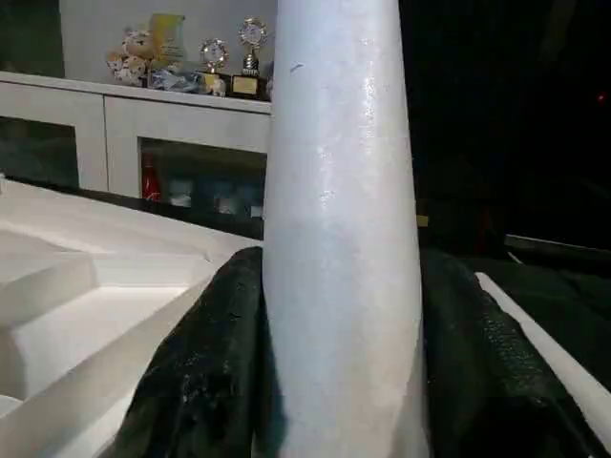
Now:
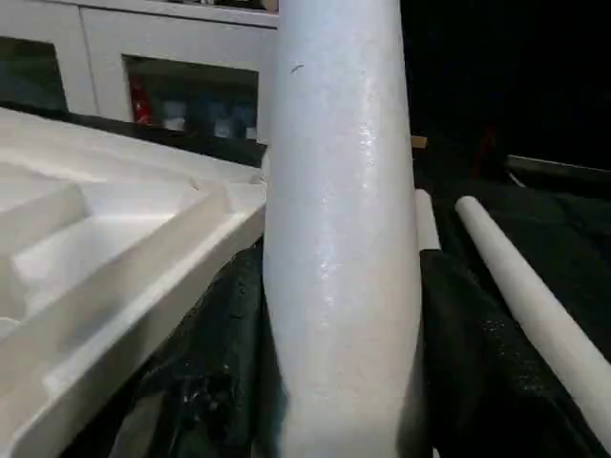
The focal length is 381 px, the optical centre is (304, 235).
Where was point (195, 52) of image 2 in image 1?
[207, 135]
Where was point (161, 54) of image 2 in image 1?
[175, 137]
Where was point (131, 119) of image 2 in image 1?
[140, 196]
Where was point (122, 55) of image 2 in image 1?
[138, 138]
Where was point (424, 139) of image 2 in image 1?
[426, 218]
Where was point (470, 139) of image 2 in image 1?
[470, 218]
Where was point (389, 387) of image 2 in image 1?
moved
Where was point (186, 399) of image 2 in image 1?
on the gripper
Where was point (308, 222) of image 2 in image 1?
moved
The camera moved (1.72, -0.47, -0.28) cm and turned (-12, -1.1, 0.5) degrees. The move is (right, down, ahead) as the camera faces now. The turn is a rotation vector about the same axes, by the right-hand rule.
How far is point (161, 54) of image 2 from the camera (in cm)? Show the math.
In image 1: (175, 137)
Lens distortion: small
Without the rotation = (175, 137) rotated by (12, 1.1, -0.5) degrees = (172, 48)
Disparity in x = 172 - 161 = 11 px
Pixels from centre = 172 - 304 = -132 px
Depth = (focal length * move right - pixels from centre * move ahead) / disparity = (381 * 1.72 - (-132) * (-0.28)) / 11 = (655.32 - 36.96) / 11 = 618.36 / 11 = 56.2 cm
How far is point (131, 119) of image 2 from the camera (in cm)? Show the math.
In image 1: (140, 196)
Lens distortion: small
Without the rotation = (140, 196) rotated by (12, 1.1, -0.5) degrees = (141, 115)
Disparity in x = 141 - 131 = 10 px
Pixels from centre = 141 - 304 = -163 px
Depth = (focal length * move right - pixels from centre * move ahead) / disparity = (381 * 1.72 - (-163) * (-0.28)) / 10 = (655.32 - 45.64) / 10 = 609.68 / 10 = 61.0 cm
